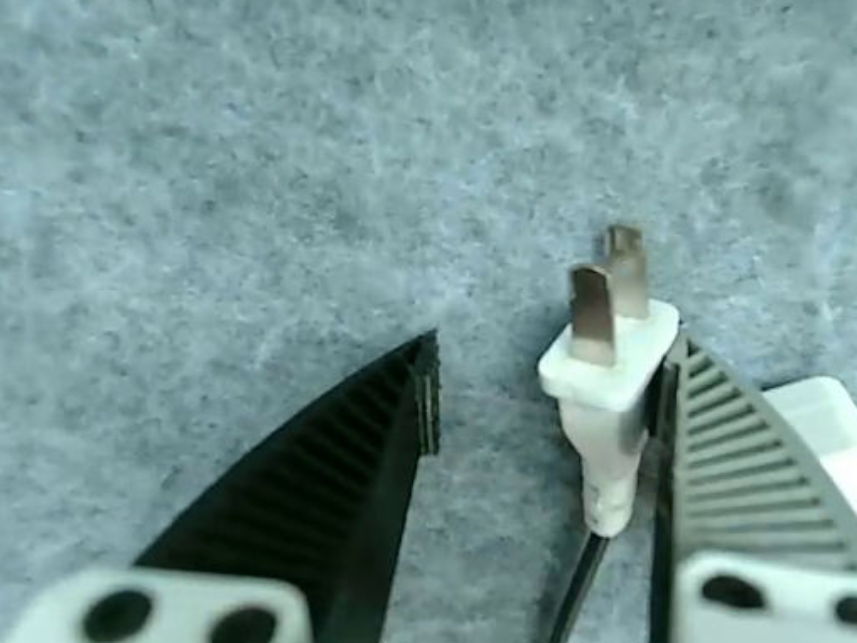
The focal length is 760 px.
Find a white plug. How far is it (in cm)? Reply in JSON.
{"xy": [601, 363], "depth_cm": 11.7}
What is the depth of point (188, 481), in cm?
15.9
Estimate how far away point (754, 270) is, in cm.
13.7
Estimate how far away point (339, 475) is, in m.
0.10
